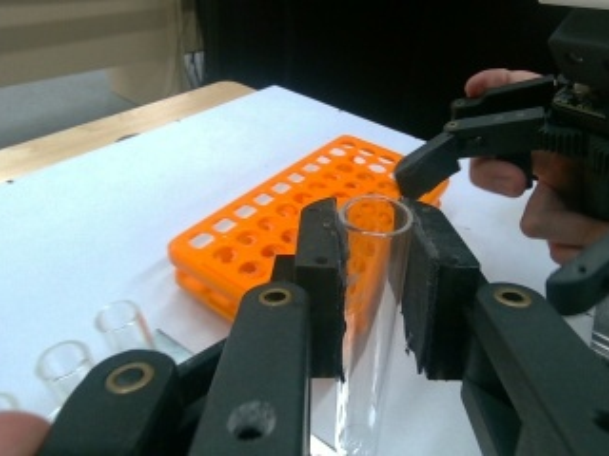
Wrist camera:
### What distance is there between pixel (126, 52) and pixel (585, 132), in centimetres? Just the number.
181.0

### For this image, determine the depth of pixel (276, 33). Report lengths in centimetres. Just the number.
139.1

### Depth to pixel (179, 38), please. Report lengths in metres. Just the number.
1.718

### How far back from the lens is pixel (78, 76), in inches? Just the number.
88.2

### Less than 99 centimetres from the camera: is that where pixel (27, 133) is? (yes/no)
no

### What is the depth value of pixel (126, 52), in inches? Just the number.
65.1

